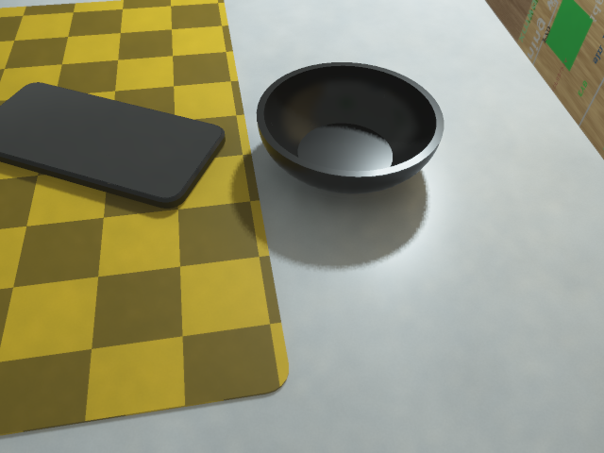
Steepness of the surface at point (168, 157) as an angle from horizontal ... 0 degrees
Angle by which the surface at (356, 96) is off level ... 51 degrees
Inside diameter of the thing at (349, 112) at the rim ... 10 cm
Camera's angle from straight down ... 41 degrees
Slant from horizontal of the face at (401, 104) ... 61 degrees
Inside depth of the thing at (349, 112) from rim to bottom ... 3 cm
